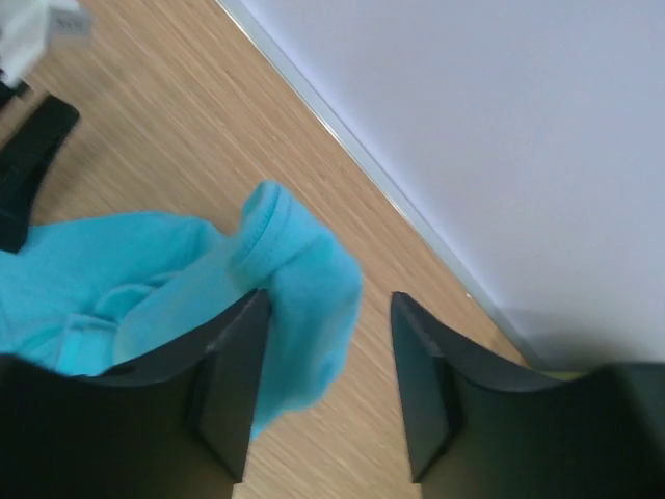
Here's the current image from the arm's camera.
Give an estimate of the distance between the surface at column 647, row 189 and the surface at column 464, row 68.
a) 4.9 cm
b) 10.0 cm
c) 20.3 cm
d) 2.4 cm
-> c
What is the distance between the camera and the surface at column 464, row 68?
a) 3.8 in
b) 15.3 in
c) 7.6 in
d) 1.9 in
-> b
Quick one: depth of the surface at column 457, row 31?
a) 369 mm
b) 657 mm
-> a
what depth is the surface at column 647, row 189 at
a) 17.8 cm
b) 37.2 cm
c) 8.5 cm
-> b
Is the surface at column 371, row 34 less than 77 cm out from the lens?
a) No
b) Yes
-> b
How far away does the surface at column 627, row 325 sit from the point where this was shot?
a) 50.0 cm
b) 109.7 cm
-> a
